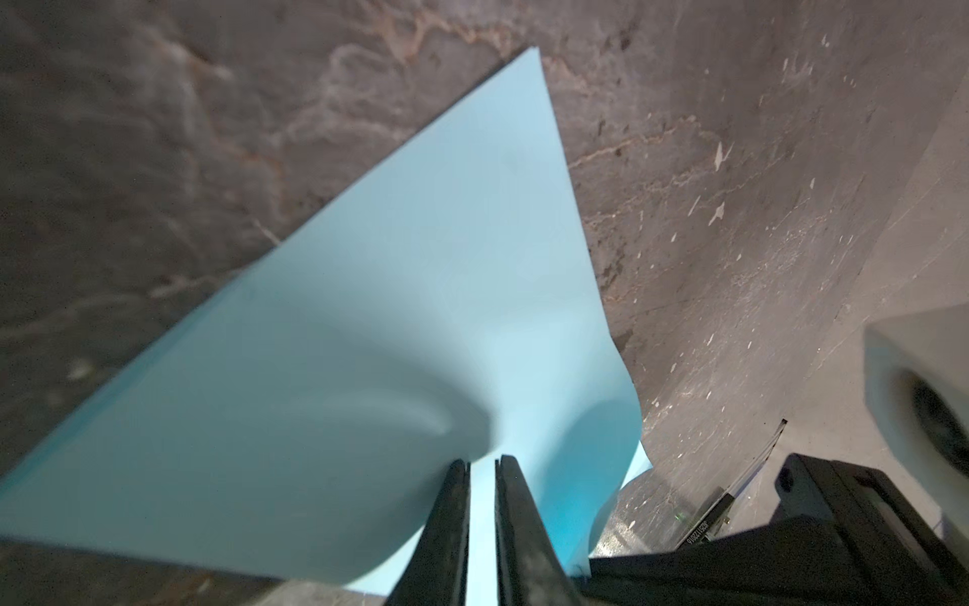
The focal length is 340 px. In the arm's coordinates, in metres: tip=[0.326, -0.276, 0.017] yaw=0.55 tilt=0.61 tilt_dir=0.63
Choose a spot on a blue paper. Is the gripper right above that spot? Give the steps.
Blue paper: at (409, 344)
Going straight down, the gripper lands at: (471, 471)
Gap right in the picture: about -0.015 m
Gap up in the picture: about 0.047 m
Picture right, in the arm's axes = (cos(yaw), sin(yaw)) = (cos(0.55), sin(0.55)) = (0.853, 0.523)
Picture up, in the arm's axes = (-sin(yaw), cos(yaw)) = (-0.523, 0.853)
Move = gap right * picture right + gap up * picture up = -0.015 * (0.853, 0.523) + 0.047 * (-0.523, 0.853) = (-0.037, 0.032) m
Target = tip + move = (0.326, -0.276) + (-0.037, 0.032) = (0.289, -0.244) m
Length of the move = sqrt((-0.037)^2 + 0.032^2) = 0.049 m
Lined up (within 0.02 m)? 0.049 >= 0.02, so no
